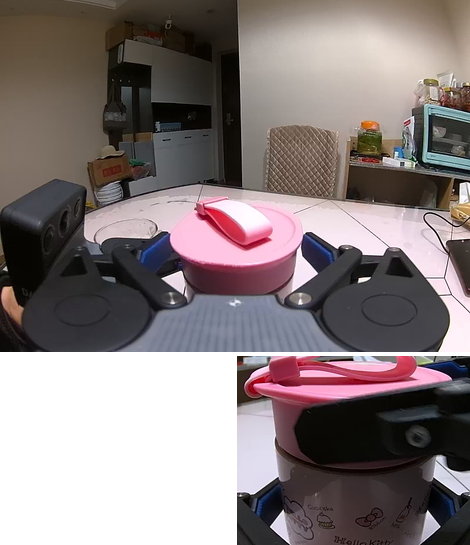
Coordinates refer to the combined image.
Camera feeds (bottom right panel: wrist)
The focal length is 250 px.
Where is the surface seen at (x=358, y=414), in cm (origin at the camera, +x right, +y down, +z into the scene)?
(0.1, -1.1, 7.3)

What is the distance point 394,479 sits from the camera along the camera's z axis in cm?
9.0

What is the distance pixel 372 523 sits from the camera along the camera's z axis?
9.7 centimetres

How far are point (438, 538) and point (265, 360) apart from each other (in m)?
1.044

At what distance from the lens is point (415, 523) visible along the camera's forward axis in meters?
0.109

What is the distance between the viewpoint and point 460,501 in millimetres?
99

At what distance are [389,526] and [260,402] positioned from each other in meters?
0.553

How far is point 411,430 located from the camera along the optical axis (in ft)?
0.215

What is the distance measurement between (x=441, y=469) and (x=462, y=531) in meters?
0.245

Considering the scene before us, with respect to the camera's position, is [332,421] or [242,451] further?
[242,451]

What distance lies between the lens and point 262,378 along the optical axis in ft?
0.315

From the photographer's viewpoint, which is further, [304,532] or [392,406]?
[304,532]

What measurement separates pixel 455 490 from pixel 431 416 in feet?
0.756

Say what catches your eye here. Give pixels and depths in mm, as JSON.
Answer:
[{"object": "bottle", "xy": [354, 501], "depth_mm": 92}]

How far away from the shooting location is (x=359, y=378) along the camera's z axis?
100 mm

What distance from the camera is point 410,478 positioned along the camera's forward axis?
94 millimetres

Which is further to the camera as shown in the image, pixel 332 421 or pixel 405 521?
pixel 405 521

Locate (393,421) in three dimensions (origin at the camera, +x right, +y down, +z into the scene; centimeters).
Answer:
(1.1, -0.8, 6.6)
